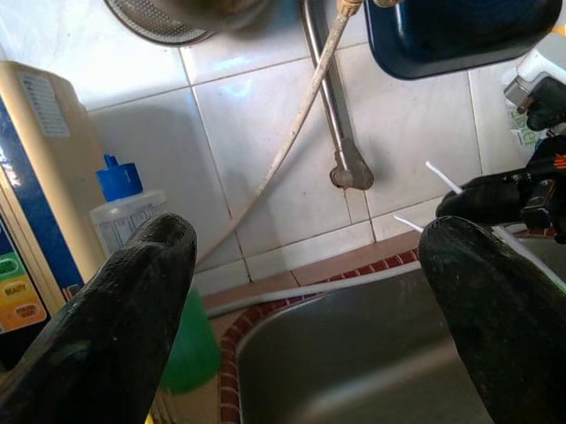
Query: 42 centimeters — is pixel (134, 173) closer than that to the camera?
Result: Yes
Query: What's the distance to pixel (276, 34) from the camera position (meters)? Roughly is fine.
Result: 0.47 meters
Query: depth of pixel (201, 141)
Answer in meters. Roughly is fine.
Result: 0.47 meters
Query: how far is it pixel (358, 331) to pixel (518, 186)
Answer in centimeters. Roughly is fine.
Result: 28 centimeters
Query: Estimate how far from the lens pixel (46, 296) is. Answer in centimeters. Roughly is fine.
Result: 28 centimeters
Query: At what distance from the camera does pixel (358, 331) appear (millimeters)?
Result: 447 millimeters
